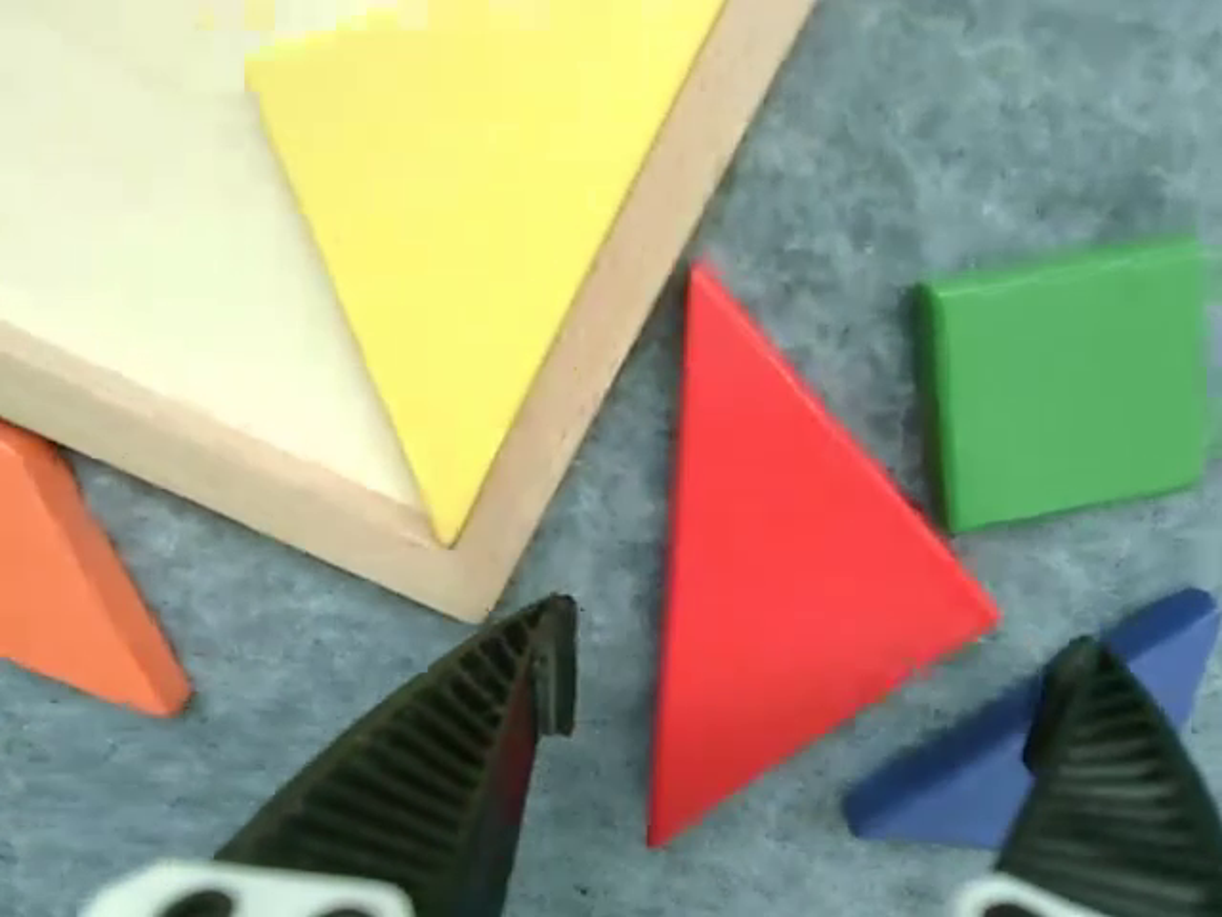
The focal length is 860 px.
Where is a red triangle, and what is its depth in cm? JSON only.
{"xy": [781, 556], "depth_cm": 11.8}
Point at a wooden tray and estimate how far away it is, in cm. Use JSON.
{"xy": [590, 384], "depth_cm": 11.5}
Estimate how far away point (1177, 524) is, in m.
0.13
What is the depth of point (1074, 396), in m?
0.11
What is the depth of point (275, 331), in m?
0.12
